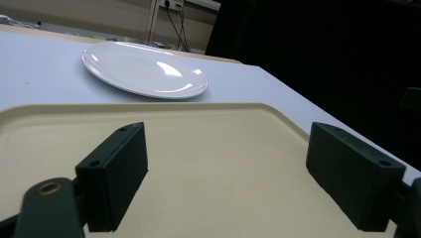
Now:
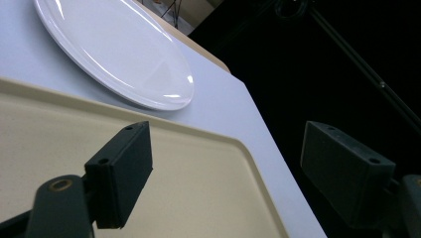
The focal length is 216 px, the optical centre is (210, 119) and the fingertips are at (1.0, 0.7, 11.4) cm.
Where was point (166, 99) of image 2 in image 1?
[185, 90]
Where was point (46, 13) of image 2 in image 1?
[87, 63]
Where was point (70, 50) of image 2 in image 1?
[106, 78]
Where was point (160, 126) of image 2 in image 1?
[185, 107]
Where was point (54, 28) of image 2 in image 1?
[93, 69]
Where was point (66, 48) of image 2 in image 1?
[103, 78]
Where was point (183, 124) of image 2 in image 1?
[205, 102]
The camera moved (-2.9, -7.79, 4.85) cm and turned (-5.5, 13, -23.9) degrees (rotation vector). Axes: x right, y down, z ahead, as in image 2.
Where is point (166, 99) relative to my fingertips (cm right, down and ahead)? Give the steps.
In image 1: (185, 90)
Lens distortion: small
With the camera's turn undone = (185, 90) rotated by (5.5, -13, 23.9) degrees = (153, 48)
Disparity in y = 48 - 99 = -51 px
Pixels from centre = 48 - 119 = -71 px
Depth = (focal length * move down - pixels from centre * move ahead) / disparity = (216 * (-7.79) - (-71) * 4.85) / (-51) = (-1682.64 - (-344.35)) / (-51) = -1338.29 / (-51) = 26.2 cm
Right of the camera = (x - centre x) * depth / focal length = (166 - 210) * 26.2 / 216 = -5.3 cm
Down from the camera = (y - centre y) * depth / focal length = (99 - 119) * 26.2 / 216 = -2.4 cm
From the fingertips = (right, down, depth) - fingertips = (-5.3, -2.4, 26.2) - (1.0, 0.7, 11.4) = (-6.3, -3.1, 14.8) cm
Between the fingers? no
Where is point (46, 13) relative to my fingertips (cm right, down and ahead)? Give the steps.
In image 1: (87, 63)
Lens distortion: small
With the camera's turn undone = (87, 63) rotated by (5.5, -13, 23.9) degrees = (53, -38)
Disparity in y = -38 - 13 = -51 px
Pixels from centre = -38 - 119 = -157 px
Depth = (focal length * move down - pixels from centre * move ahead) / disparity = (216 * (-7.79) - (-157) * 4.85) / (-51) = (-1682.64 - (-761.45)) / (-51) = -921.19 / (-51) = 18.1 cm
Right of the camera = (x - centre x) * depth / focal length = (46 - 210) * 18.1 / 216 = -13.7 cm
Down from the camera = (y - centre y) * depth / focal length = (13 - 119) * 18.1 / 216 = -8.9 cm
From the fingertips = (right, down, depth) - fingertips = (-13.7, -8.9, 18.1) - (1.0, 0.7, 11.4) = (-14.7, -9.6, 6.7) cm
Between the fingers? no
